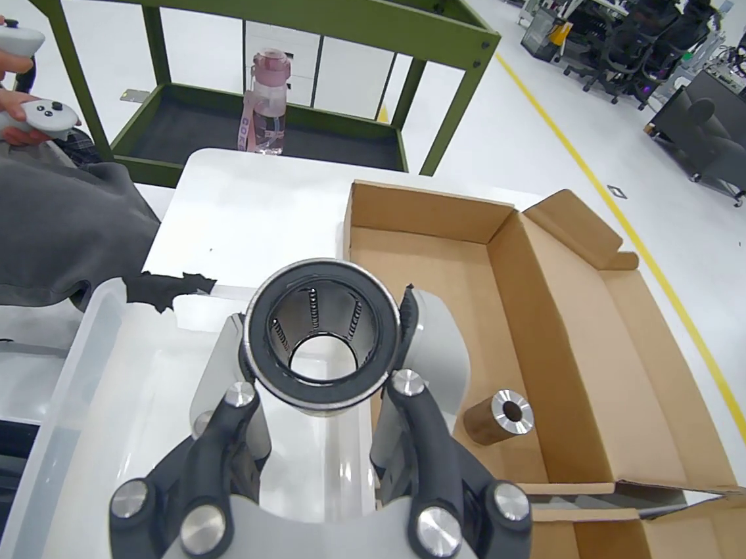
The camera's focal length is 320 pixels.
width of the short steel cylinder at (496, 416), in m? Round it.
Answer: I'd estimate 0.04 m.
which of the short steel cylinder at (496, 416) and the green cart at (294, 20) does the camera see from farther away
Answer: Farther: the green cart
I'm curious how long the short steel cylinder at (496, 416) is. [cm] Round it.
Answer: Roughly 6 cm.
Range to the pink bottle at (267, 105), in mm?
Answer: Roughly 683 mm.
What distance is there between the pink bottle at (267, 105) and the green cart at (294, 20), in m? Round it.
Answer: About 0.28 m, straight-line.
